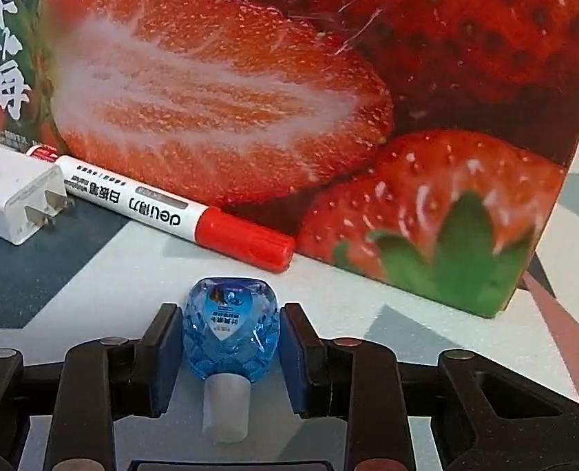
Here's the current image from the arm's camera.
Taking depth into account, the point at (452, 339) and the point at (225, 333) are 8.9 centimetres apart.
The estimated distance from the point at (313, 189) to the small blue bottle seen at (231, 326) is 6.8 centimetres.
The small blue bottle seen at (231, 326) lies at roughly 13.3 centimetres from the camera.
